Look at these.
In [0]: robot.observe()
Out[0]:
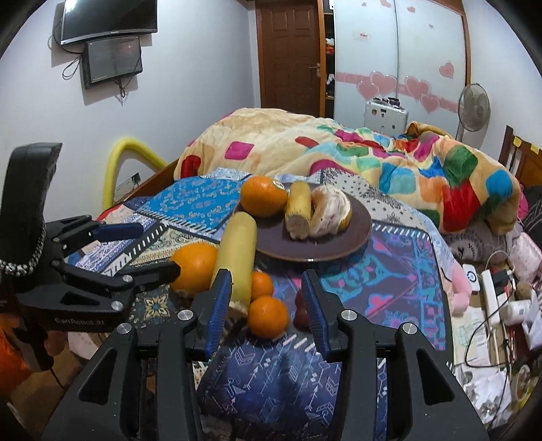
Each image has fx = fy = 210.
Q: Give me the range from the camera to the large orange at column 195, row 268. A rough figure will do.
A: It's about 18 cm away.
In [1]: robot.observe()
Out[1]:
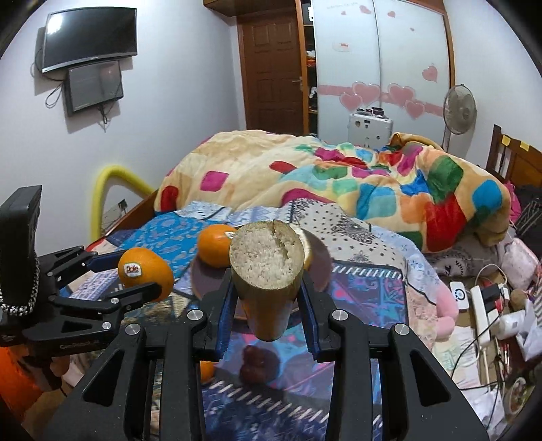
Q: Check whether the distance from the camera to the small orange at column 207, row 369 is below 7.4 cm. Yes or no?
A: no
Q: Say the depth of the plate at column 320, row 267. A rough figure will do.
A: 27 cm or so.
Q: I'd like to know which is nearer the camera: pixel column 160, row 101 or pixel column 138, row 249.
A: The nearer one is pixel column 138, row 249.
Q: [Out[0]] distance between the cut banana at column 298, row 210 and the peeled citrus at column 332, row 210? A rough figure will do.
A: About 4 cm.
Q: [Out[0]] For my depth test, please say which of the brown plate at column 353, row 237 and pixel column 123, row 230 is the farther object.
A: I think the brown plate at column 353, row 237.
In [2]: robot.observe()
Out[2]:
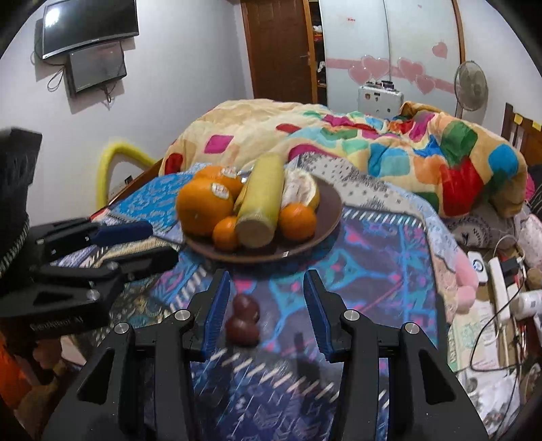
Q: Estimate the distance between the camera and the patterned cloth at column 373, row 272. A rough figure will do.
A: It's 18 cm away.
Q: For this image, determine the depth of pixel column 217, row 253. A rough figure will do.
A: Roughly 20 cm from the viewpoint.
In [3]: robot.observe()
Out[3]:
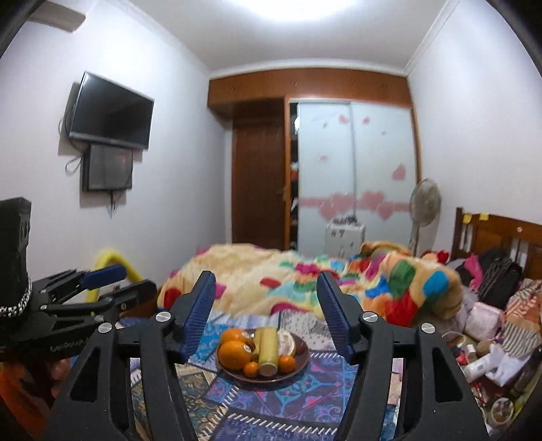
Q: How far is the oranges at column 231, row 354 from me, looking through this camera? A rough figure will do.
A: 33 cm or so.
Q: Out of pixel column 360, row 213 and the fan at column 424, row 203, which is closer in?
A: It's the fan at column 424, row 203.
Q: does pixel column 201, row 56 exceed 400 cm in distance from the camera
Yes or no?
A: no
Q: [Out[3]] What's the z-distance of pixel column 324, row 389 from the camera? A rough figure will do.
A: 28 cm from the camera.
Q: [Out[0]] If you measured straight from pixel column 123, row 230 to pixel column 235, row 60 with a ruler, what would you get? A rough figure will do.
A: Looks like 255 cm.
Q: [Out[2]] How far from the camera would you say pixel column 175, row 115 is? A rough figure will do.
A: Close to 146 cm.
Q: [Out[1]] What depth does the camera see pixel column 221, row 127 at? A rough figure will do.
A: Around 229 cm.
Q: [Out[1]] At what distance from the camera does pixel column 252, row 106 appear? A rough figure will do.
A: 250 cm, roughly.
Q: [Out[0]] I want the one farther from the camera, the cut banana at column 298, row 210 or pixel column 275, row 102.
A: Pixel column 275, row 102.
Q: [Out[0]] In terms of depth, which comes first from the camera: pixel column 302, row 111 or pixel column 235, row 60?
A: Pixel column 235, row 60, by the look of it.
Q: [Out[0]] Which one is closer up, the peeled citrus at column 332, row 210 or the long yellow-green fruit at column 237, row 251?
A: The nearer one is the long yellow-green fruit.
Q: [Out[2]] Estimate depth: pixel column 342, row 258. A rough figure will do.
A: About 20 cm.
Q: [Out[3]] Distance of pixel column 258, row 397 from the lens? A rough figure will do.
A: Looks like 27 cm.
